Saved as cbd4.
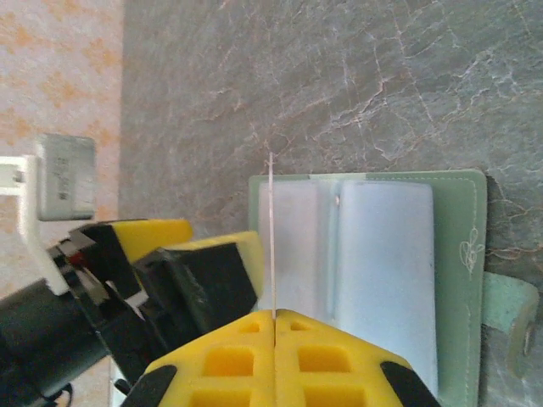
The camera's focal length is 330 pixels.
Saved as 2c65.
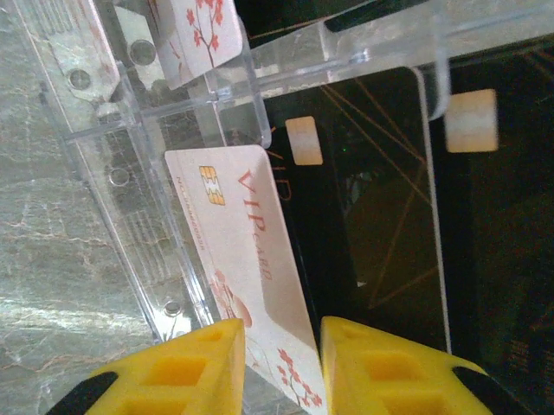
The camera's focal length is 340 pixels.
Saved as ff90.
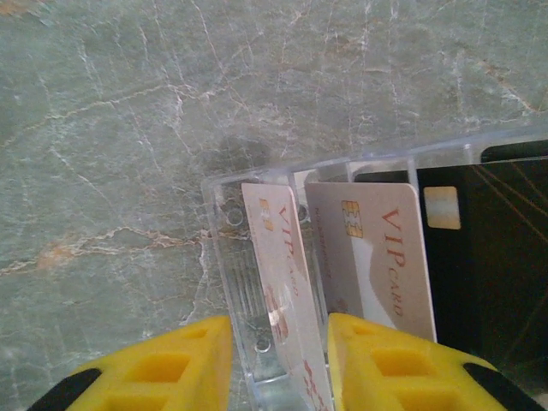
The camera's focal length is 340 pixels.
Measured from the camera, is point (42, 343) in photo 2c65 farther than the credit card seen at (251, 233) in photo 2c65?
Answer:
Yes
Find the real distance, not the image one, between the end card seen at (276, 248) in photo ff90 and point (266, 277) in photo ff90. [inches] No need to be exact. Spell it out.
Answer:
One inch
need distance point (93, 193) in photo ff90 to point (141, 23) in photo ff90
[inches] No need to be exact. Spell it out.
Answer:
Three inches
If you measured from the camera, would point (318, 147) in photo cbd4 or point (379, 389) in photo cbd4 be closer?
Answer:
Point (379, 389) in photo cbd4
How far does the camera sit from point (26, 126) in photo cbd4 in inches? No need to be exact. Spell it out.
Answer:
Twenty-one inches
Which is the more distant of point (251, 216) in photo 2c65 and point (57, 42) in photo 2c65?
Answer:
Point (57, 42) in photo 2c65
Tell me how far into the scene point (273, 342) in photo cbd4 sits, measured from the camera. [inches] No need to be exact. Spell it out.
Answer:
Three inches
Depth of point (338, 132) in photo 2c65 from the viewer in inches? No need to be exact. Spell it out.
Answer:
Three inches
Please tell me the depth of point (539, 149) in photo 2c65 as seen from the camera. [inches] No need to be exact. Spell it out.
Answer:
Two inches
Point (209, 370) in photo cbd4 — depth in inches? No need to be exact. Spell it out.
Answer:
Three inches
